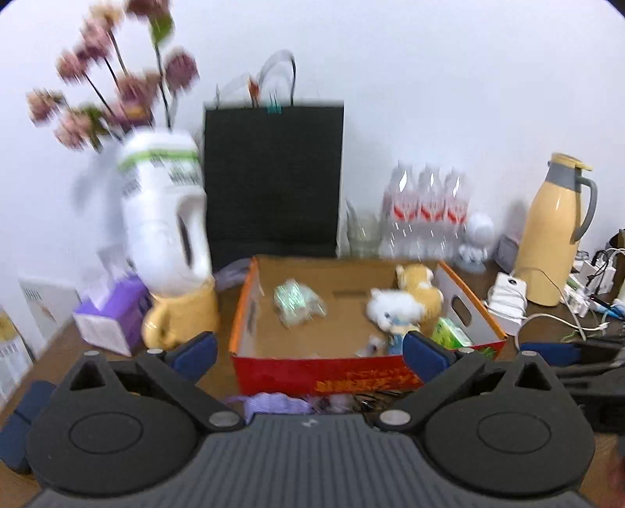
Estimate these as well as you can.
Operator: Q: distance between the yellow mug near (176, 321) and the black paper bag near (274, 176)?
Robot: I get 11.4 in.
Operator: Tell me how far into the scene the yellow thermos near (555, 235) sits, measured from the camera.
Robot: Close to 16.6 in.
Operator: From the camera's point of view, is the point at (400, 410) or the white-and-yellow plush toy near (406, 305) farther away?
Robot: the white-and-yellow plush toy near (406, 305)
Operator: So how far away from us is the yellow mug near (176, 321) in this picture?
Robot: Somewhere near 14.2 in.
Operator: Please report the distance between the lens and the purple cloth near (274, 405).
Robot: About 10.8 in from the camera.
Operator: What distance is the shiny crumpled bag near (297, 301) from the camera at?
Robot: 16.1 in.
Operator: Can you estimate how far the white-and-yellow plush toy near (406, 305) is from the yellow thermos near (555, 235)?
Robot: Approximately 14.0 in.
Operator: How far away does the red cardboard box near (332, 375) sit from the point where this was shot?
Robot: 11.5 in from the camera.
